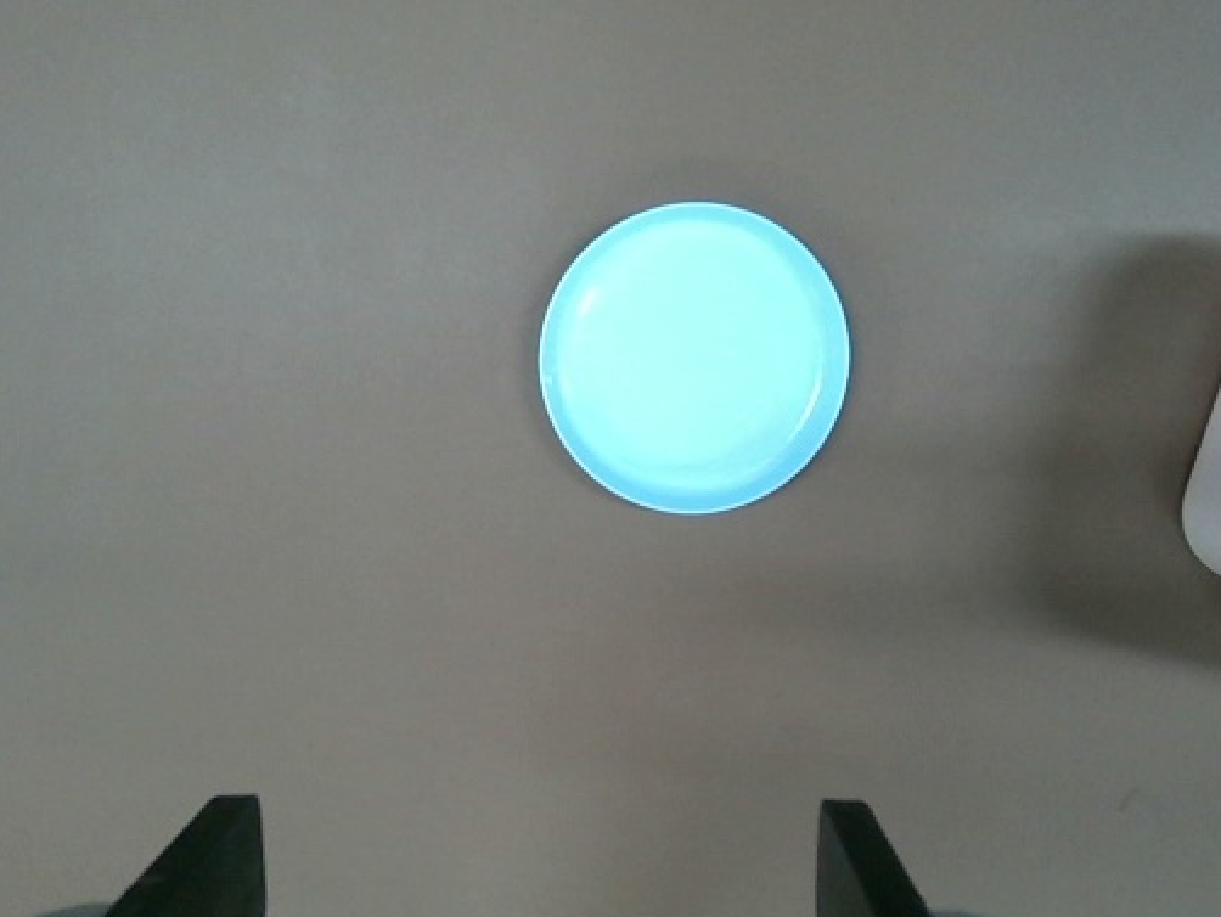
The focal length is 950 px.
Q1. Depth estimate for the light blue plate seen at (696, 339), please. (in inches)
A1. 22.7in.

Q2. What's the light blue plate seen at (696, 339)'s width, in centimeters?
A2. 18.5cm.

